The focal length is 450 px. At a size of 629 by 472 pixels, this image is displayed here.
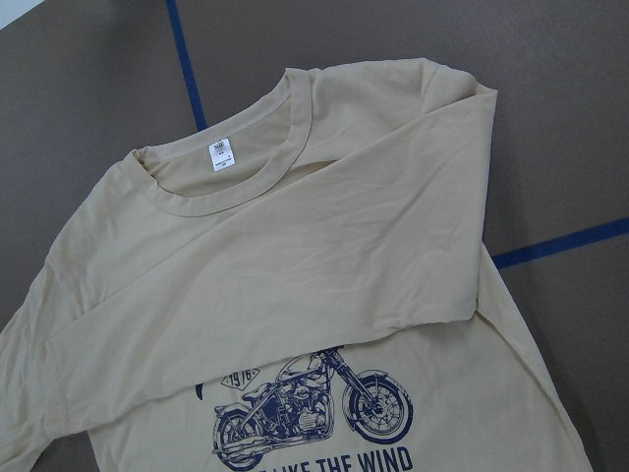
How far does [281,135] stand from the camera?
0.384 m

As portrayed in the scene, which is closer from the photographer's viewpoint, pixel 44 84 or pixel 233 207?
pixel 233 207

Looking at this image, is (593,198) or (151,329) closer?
(593,198)

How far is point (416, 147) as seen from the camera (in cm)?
33.4

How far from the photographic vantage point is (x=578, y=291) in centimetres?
30.2

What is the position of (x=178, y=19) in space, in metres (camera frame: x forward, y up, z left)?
(0.427, 0.203, 0.129)

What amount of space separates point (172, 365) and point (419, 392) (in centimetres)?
21.4

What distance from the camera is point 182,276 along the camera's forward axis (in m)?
0.407

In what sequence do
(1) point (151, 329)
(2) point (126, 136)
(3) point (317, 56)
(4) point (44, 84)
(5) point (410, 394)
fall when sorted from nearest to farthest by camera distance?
(5) point (410, 394)
(3) point (317, 56)
(1) point (151, 329)
(2) point (126, 136)
(4) point (44, 84)

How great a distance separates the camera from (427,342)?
33.1cm

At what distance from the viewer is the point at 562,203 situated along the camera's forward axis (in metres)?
0.308

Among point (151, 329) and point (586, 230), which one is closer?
point (586, 230)

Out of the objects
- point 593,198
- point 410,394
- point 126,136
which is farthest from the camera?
point 126,136

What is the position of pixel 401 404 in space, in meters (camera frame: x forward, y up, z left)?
(0.335, -0.125, -0.063)

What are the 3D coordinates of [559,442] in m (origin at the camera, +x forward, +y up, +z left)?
(0.298, -0.137, -0.161)

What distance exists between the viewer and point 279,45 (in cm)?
38.9

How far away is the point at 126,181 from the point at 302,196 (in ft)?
0.583

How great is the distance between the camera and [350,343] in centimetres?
34.6

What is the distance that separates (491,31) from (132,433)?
45.3cm

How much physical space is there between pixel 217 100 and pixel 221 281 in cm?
16.2

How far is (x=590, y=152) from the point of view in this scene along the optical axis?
0.998ft

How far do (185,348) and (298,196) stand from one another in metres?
0.167

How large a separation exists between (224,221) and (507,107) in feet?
0.786
